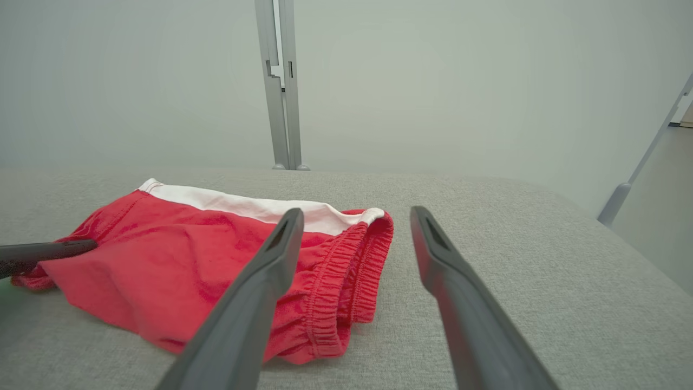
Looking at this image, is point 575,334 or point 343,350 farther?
point 575,334

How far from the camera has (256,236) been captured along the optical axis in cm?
23.7

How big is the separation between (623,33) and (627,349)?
0.719m

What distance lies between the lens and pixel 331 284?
17.0 cm

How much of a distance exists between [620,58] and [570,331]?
2.377 feet

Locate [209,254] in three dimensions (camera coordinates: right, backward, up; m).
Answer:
(-0.114, -0.222, -0.051)

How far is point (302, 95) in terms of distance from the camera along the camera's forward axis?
655 mm

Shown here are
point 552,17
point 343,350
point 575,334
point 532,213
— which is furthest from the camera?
point 552,17

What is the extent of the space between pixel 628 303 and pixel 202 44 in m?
0.822

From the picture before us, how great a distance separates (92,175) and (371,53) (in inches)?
22.48

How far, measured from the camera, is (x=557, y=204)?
382mm

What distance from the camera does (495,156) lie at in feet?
2.356

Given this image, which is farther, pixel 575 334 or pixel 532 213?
pixel 532 213

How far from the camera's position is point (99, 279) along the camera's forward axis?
19.9 centimetres

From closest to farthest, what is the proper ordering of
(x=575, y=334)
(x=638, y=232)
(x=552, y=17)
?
(x=575, y=334), (x=552, y=17), (x=638, y=232)

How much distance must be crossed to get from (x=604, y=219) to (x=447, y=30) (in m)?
0.742

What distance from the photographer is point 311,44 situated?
598 millimetres

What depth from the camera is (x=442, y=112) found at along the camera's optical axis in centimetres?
66.4

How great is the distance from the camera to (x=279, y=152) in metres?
0.735

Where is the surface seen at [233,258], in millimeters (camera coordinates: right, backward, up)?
(-96, -226, -55)

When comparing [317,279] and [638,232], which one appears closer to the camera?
[317,279]

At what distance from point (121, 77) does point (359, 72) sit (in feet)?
1.929

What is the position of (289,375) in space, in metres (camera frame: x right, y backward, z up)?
(-0.037, -0.174, -0.120)
